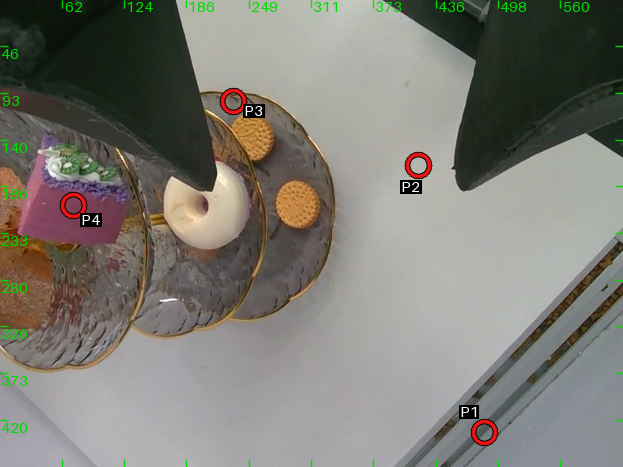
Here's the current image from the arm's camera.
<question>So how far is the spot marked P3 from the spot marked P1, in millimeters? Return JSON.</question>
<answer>{"result_mm": 454}</answer>
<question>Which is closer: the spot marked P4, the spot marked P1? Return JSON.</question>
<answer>{"result": "spot marked P4"}</answer>
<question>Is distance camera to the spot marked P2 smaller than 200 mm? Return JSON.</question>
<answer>{"result": false}</answer>
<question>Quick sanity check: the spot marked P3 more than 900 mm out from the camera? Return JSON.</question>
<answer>{"result": false}</answer>
